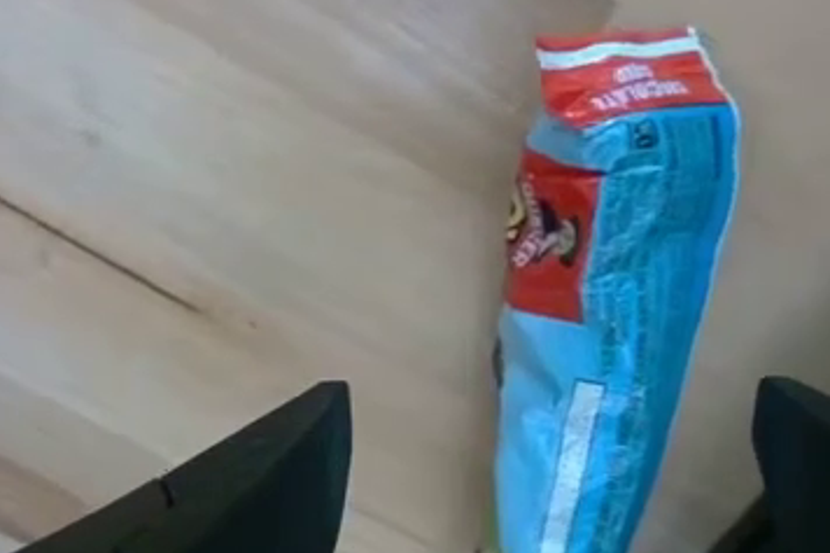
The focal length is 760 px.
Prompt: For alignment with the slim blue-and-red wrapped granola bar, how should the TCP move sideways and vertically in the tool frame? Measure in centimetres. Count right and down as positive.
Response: [0.7, -0.3]

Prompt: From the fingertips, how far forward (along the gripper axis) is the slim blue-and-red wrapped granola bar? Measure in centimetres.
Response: 2.3

